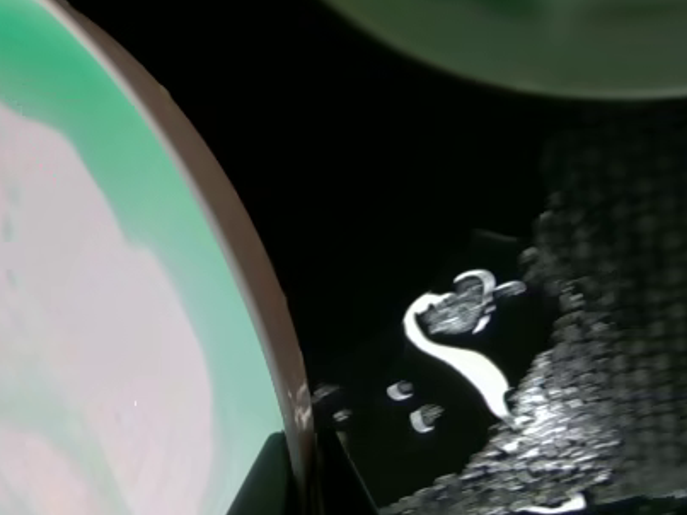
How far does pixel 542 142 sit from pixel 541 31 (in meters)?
0.03

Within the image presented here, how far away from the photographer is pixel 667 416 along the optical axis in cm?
15.0

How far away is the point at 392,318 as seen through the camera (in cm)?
16.6

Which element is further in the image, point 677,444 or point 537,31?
point 677,444

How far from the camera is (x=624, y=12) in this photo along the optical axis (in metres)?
0.12

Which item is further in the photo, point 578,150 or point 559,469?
point 559,469

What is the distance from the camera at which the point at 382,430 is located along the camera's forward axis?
0.18 meters

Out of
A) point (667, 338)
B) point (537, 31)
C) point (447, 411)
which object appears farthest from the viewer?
point (447, 411)

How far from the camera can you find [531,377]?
0.16m

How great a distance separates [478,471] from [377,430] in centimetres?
3.4

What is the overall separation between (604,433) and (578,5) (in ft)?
0.36

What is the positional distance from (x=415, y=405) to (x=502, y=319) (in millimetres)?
41

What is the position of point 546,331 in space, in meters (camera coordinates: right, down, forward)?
(0.054, 0.020, 0.153)

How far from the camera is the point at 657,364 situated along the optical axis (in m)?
0.15

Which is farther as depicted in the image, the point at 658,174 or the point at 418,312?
the point at 418,312

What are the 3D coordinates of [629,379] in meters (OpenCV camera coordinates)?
(0.074, 0.032, 0.150)

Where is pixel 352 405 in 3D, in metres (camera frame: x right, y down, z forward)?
(0.002, 0.049, 0.183)

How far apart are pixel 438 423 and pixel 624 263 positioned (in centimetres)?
7.3

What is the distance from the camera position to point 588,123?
13.1cm

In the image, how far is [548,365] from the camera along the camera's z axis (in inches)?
6.14

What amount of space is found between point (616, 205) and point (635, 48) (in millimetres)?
36

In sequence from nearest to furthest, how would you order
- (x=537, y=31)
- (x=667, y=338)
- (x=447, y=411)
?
(x=537, y=31)
(x=667, y=338)
(x=447, y=411)

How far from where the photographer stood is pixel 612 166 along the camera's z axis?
13.2 centimetres
